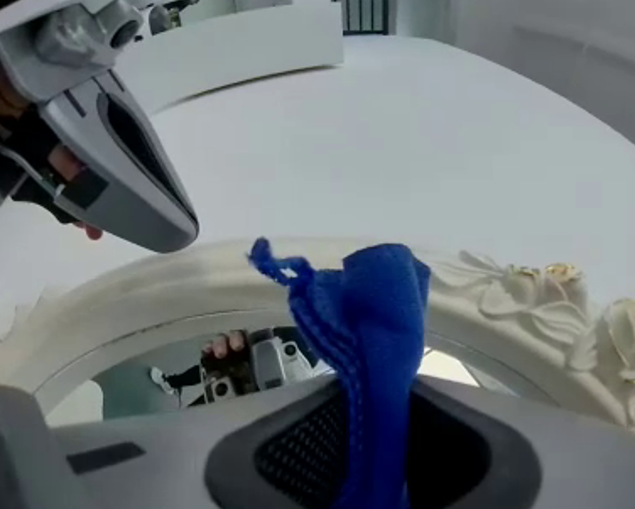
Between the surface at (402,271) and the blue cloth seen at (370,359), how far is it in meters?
roughly 0.034 m
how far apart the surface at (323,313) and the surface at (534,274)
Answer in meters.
roughly 0.125 m
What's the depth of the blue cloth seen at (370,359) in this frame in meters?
roughly 0.083 m
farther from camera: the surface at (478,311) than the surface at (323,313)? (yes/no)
yes
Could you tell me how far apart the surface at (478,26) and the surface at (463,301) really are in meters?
roughly 4.763 m
